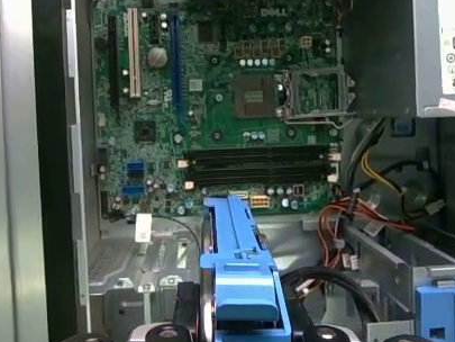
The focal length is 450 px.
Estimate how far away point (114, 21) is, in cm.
43.3
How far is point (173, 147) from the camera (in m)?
0.446
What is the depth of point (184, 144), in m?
0.447
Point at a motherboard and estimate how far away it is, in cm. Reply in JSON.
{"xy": [223, 99], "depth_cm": 44.7}
